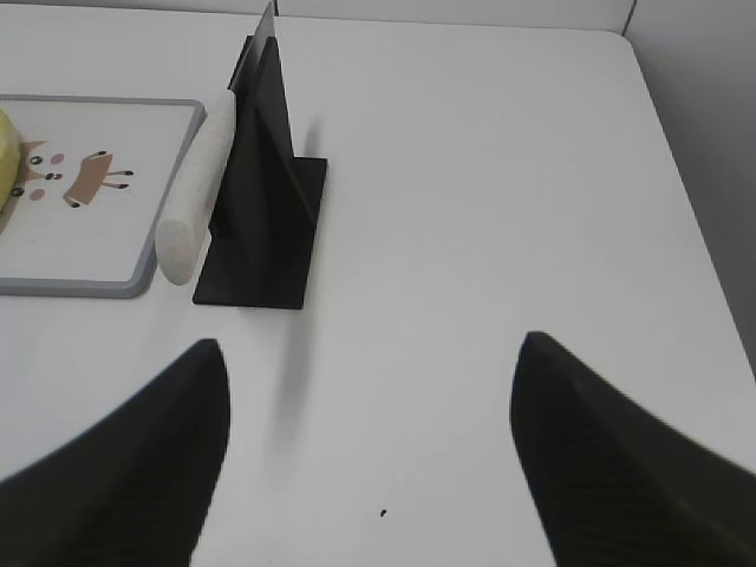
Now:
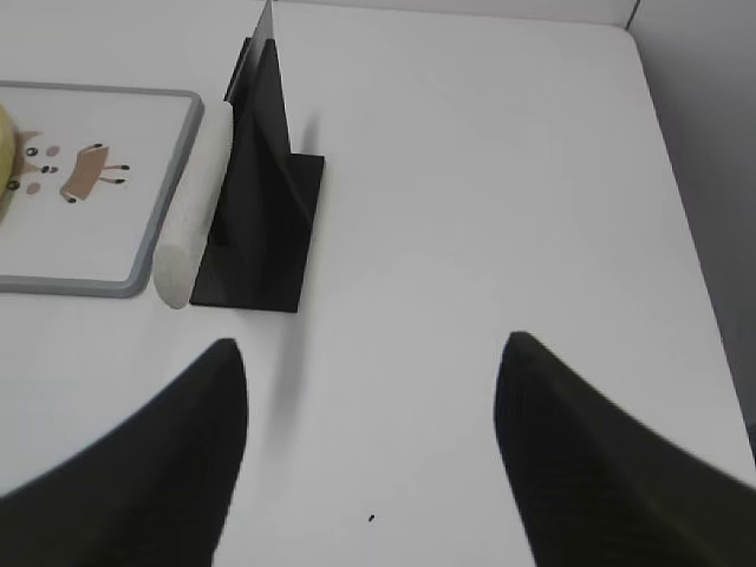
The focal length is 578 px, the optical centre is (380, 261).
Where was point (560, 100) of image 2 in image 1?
[560, 102]
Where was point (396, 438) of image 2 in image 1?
[405, 432]
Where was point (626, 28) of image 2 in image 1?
[623, 34]
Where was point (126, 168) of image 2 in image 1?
[130, 173]
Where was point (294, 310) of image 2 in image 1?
[299, 307]
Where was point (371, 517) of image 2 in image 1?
[383, 512]
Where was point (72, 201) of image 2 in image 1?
[75, 206]
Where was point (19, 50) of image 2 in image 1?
[25, 66]
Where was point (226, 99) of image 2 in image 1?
[229, 89]
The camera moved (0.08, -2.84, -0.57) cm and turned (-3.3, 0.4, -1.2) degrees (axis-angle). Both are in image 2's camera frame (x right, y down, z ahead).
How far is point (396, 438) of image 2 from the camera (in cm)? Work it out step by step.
Same point in image 1: (405, 432)
Lens distortion: small
Without the rotation = (405, 432) rotated by (3.3, -0.4, 1.2) degrees = (397, 397)
Disparity in y = 397 - 438 = -41 px
Pixels from centre = 397 - 261 = 136 px
Depth = (focal length * move down - pixels from centre * move ahead) / disparity = (578 * (-2.84) - 136 * (-0.57)) / (-41) = (-1641.52 - (-77.52)) / (-41) = -1564 / (-41) = 38.1 cm
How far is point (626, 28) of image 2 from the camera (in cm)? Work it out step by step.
Same point in image 1: (623, 34)
Lens distortion: small
Without the rotation = (623, 34) rotated by (3.3, -0.4, 1.2) degrees = (629, 1)
Disparity in y = 1 - 28 = -27 px
Pixels from centre = 1 - 261 = -260 px
Depth = (focal length * move down - pixels from centre * move ahead) / disparity = (578 * (-2.84) - (-260) * (-0.57)) / (-27) = (-1641.52 - 148.2) / (-27) = -1789.72 / (-27) = 66.3 cm
